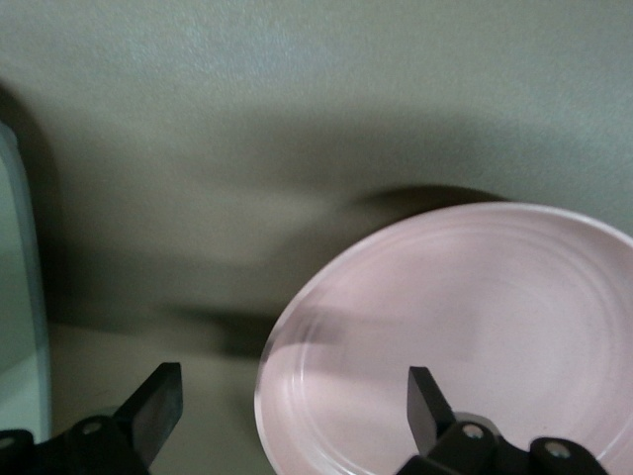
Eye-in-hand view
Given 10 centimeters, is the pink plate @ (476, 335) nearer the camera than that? no
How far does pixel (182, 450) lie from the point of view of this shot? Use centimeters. Maybe 22 centimeters.
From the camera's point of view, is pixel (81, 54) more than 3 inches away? yes
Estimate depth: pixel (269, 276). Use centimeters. 18 centimeters, roughly.
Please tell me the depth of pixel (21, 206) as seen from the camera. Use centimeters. About 15 centimeters from the camera.
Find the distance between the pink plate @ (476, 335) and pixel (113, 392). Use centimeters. approx 19 centimeters
